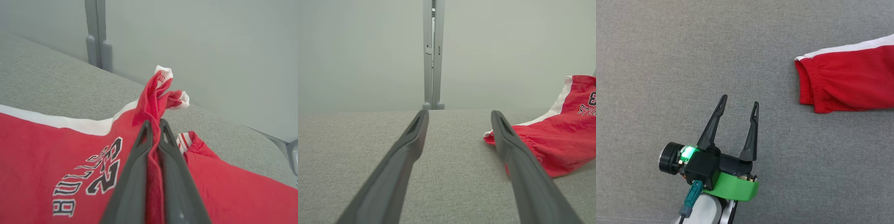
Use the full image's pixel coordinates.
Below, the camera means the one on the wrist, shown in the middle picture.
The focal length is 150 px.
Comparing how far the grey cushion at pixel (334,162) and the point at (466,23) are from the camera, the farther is the point at (466,23).
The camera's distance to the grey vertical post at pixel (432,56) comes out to 0.652 metres.
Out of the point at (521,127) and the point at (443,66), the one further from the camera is the point at (443,66).
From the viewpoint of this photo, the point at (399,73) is 0.666 metres away.
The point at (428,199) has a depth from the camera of 0.205 metres.
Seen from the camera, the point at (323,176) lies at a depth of 0.229 metres.
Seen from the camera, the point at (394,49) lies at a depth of 0.614 metres.
